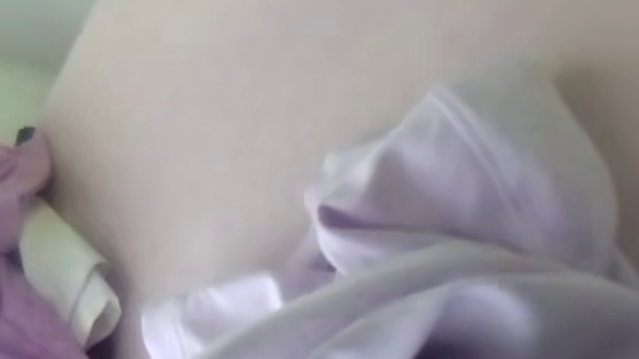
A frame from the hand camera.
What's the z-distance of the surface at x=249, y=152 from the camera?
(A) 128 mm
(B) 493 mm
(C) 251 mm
(C)

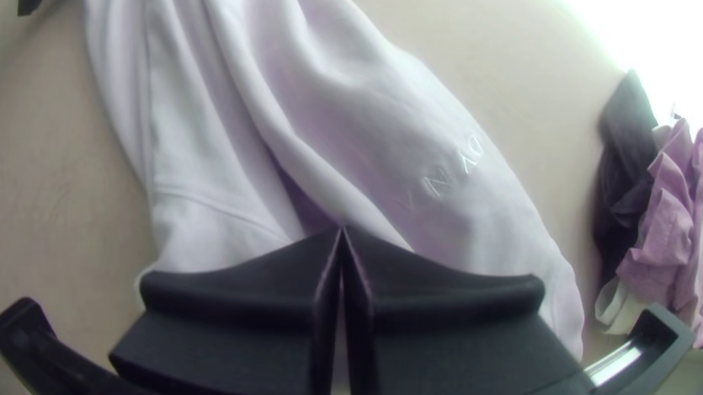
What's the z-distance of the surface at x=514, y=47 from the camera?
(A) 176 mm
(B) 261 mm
(A)

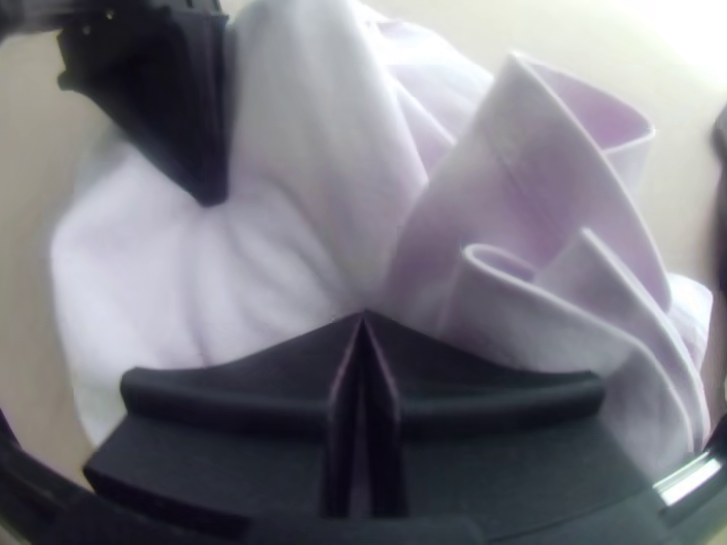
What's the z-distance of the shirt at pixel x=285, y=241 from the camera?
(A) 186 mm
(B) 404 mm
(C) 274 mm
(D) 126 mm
(D)

